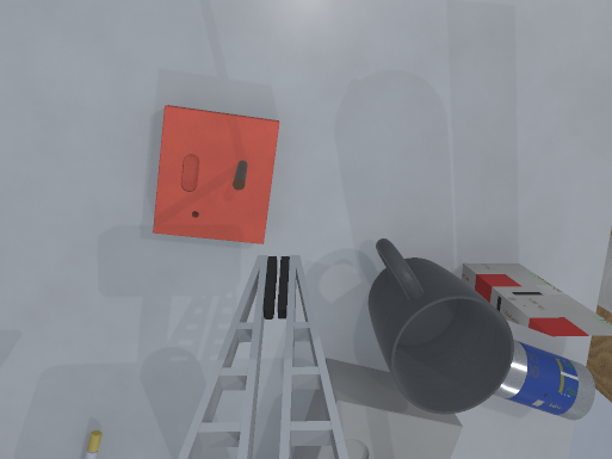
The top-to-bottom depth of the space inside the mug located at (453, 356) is 7.2 centimetres.
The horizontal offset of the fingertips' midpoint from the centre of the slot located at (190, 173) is 4.8 centimetres.
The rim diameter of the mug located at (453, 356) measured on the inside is 7.2 centimetres.
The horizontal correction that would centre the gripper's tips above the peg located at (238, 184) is 1.5 centimetres.
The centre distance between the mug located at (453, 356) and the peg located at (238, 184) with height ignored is 16.0 centimetres.
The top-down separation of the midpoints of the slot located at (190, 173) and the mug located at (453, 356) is 18.4 centimetres.
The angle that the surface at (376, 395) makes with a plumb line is 0°.
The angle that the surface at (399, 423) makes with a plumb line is 90°.
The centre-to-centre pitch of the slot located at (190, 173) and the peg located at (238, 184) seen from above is 3.3 centimetres.
